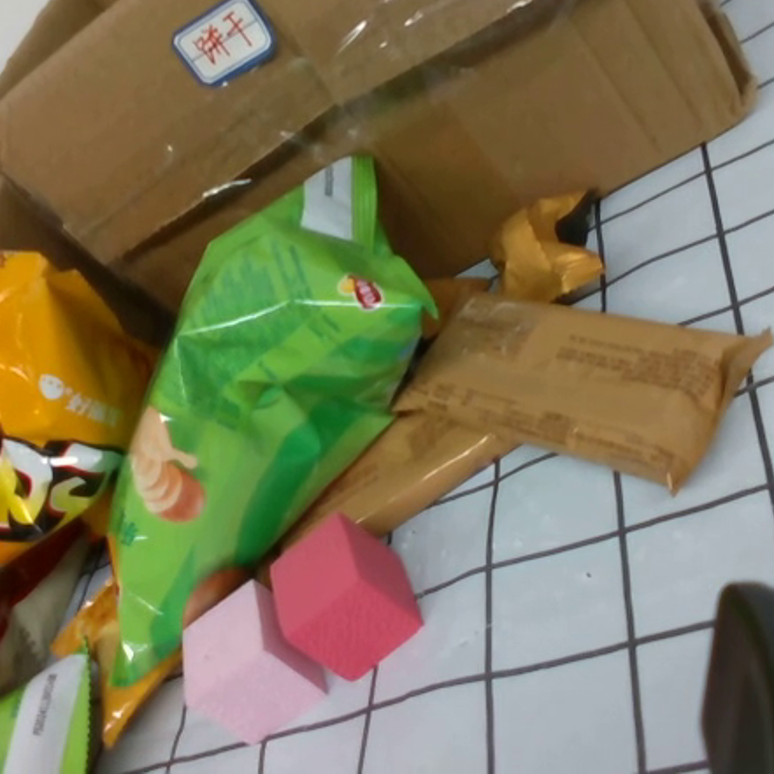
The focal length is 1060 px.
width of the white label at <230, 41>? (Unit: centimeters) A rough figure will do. ~2 cm
